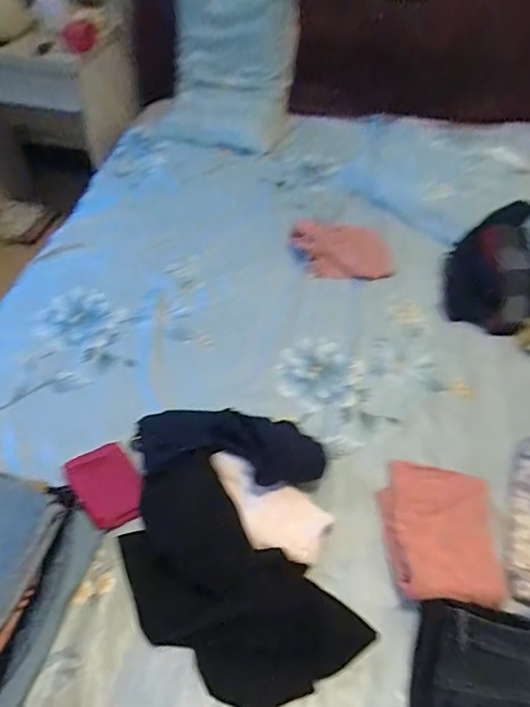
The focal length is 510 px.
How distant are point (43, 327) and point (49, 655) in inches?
27.55

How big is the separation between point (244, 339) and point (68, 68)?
0.92m

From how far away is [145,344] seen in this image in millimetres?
1154

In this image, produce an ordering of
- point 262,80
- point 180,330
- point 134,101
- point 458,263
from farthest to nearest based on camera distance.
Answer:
point 134,101
point 262,80
point 458,263
point 180,330

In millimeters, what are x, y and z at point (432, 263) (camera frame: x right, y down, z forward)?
(442, -233, 1353)

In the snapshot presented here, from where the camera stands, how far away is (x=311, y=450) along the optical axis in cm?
92.4

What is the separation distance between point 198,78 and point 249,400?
1.17 metres

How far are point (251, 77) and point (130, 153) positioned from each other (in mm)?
470

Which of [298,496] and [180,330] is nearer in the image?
[298,496]

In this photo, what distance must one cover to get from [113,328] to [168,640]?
682 mm

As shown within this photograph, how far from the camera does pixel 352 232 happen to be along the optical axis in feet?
4.60

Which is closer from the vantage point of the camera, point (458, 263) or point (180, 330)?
point (180, 330)

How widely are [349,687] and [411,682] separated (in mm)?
93

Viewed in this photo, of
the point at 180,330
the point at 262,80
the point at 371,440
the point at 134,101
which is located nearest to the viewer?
the point at 371,440

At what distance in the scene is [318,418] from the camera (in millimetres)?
1047

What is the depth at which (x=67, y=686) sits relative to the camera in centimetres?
69.5

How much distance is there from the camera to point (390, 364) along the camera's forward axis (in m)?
1.15

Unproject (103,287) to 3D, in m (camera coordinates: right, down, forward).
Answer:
(-0.396, -0.159, 1.259)

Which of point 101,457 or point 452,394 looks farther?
point 452,394

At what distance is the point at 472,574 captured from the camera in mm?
749

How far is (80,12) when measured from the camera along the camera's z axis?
1.45 metres

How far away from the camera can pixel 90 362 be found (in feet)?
3.66

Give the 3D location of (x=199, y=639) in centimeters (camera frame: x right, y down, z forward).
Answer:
(-10.1, 44.2, 75.6)
